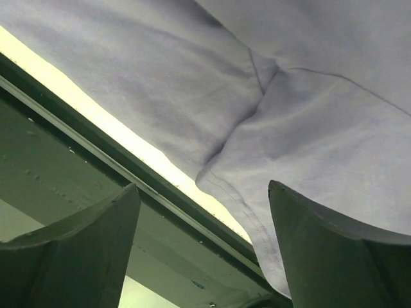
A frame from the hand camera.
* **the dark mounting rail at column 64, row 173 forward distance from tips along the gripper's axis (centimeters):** 6
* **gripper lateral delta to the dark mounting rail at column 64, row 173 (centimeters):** 13 to the left
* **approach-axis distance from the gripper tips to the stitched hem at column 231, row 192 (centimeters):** 3
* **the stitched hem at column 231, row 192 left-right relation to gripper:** right
